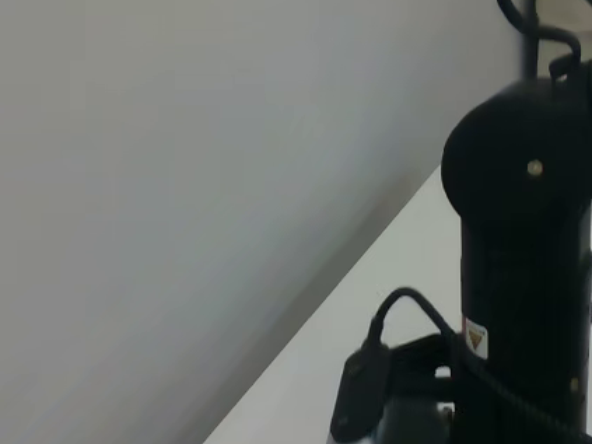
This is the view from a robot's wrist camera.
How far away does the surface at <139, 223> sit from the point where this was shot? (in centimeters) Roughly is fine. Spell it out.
Seventy-eight centimetres
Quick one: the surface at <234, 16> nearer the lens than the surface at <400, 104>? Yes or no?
Yes
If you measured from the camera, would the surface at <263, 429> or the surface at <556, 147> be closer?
The surface at <556, 147>
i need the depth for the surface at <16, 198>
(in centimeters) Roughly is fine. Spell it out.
Sixty-seven centimetres
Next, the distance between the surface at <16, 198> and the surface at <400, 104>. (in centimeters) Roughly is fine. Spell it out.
Fifty-seven centimetres
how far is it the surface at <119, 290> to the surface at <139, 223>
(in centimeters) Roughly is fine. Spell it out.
Six centimetres
